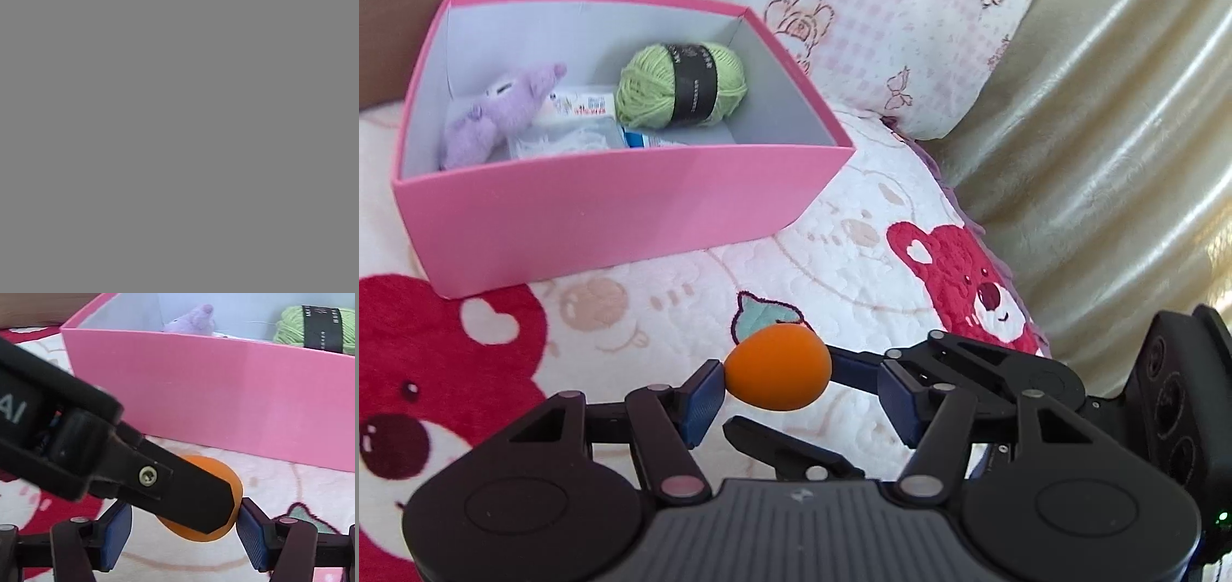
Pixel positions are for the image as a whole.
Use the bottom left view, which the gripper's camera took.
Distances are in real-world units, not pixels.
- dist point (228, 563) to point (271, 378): 13.1 cm
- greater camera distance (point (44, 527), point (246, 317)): point (246, 317)
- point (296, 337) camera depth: 32.7 cm
